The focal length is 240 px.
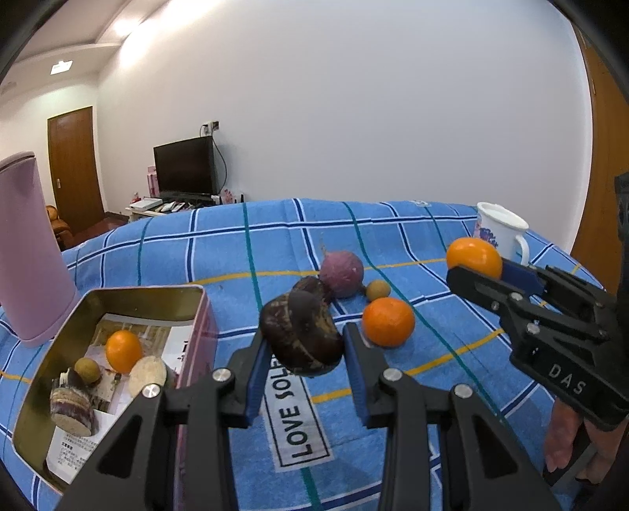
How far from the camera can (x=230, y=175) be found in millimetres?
1595

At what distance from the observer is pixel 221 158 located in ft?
5.102

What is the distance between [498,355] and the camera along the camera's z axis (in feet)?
0.568

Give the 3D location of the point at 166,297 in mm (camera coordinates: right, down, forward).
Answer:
(-132, 26, 194)

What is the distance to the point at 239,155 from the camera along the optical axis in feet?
4.882

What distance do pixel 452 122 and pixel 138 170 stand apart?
2936 millimetres

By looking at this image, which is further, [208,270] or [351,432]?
[208,270]

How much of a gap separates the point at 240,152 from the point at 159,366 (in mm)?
1647

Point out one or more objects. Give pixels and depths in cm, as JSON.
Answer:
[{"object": "dark brown fruit", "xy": [301, 334], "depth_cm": 9.6}]

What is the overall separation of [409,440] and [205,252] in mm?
290

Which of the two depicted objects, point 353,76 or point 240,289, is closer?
point 240,289

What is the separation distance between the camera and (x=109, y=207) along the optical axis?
285.0cm

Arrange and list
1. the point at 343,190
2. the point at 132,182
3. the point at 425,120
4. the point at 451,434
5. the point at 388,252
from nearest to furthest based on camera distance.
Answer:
1. the point at 451,434
2. the point at 388,252
3. the point at 425,120
4. the point at 343,190
5. the point at 132,182

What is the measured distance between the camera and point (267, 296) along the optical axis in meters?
0.253

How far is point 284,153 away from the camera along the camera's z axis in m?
1.359

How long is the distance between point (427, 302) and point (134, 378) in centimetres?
28.6

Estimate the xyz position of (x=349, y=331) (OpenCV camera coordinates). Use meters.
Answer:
(0.019, 0.029, 0.108)

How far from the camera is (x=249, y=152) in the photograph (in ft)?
4.738
